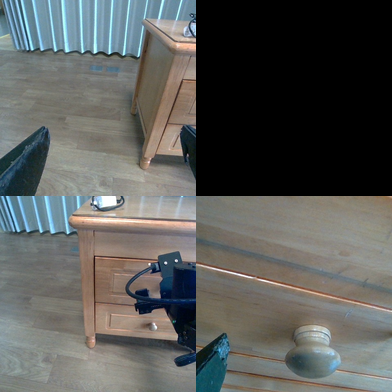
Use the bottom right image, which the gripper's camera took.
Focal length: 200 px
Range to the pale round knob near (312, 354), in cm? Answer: 8.5
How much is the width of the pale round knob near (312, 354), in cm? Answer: 2.2
